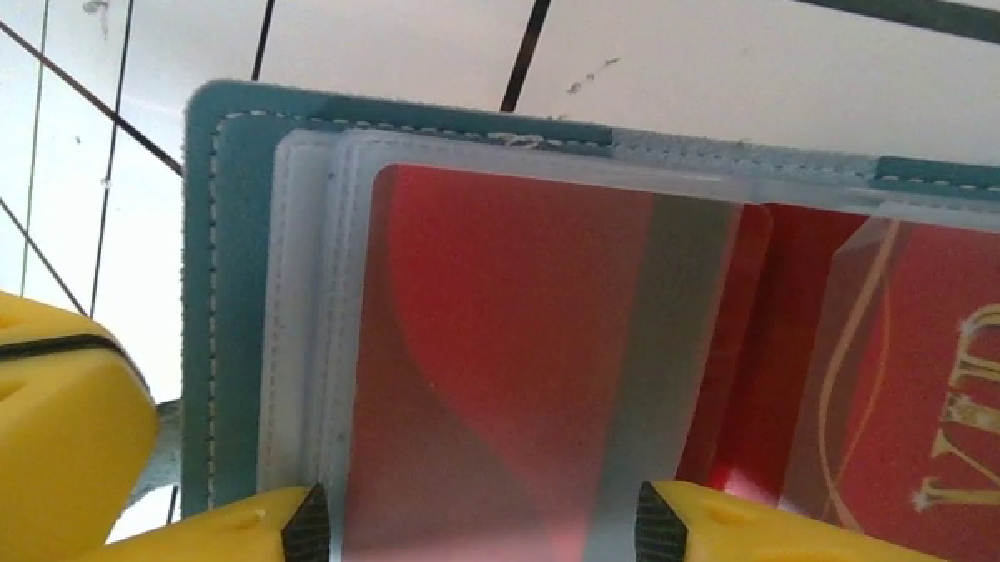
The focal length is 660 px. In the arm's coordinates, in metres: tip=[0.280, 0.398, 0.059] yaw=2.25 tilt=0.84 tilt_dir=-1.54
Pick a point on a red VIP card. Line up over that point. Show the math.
Red VIP card: pixel (539, 315)
Spot straight below the gripper: (495, 512)
Error right in the picture ≈ 0.012 m
Error up in the picture ≈ 0.029 m
Picture right, in the arm's axes = (cos(yaw), sin(yaw)) = (cos(2.25), sin(2.25)) = (-0.628, 0.778)
Picture up, in the arm's axes = (-sin(yaw), cos(yaw)) = (-0.778, -0.628)
Move = error right * picture right + error up * picture up = 0.012 * (-0.628, 0.778) + 0.029 * (-0.778, -0.628) = (-0.030, -0.009) m
Target = tip + move = (0.280, 0.398) + (-0.030, -0.009) = (0.250, 0.389) m
Distance to move = sqrt((-0.030)^2 + (-0.009)^2) = 0.031 m
Lined up before moving (within 0.02 m)? 0.031 >= 0.02, so no
